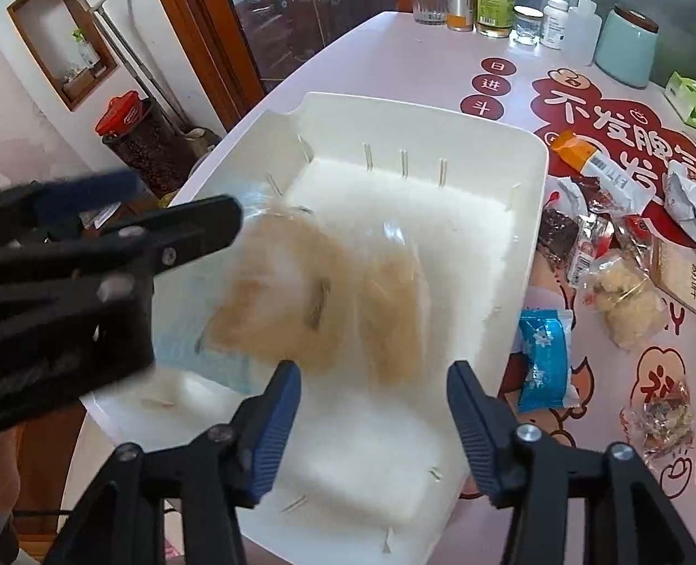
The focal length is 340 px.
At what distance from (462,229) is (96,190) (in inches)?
10.78

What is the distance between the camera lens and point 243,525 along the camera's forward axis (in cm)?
13.9

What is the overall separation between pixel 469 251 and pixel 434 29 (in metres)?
0.500

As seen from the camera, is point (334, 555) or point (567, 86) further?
point (567, 86)

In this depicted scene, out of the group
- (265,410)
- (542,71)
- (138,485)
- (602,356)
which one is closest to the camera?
(138,485)

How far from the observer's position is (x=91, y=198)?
125mm

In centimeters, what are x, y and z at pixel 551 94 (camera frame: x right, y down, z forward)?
(28.2, -26.8, 35.6)

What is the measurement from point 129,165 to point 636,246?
58.02 inches

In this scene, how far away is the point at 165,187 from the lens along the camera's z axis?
3.964 feet

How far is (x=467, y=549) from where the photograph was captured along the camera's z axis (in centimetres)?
17.2

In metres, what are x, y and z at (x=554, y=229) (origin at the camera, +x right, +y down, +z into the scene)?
(0.178, -0.046, 0.249)

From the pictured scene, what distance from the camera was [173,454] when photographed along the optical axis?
72mm

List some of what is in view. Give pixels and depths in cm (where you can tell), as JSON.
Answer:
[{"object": "white plastic bin", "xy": [530, 160], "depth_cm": 22.0}, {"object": "teal canister", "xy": [627, 48]}, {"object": "pale bun", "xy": [394, 308]}, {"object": "bagged toast snack", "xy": [272, 286]}]

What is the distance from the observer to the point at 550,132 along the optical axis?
1.059ft

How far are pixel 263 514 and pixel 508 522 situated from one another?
0.554 feet

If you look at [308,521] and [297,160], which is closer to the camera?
[308,521]

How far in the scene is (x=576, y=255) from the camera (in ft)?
0.820

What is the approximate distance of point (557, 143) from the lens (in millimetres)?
296
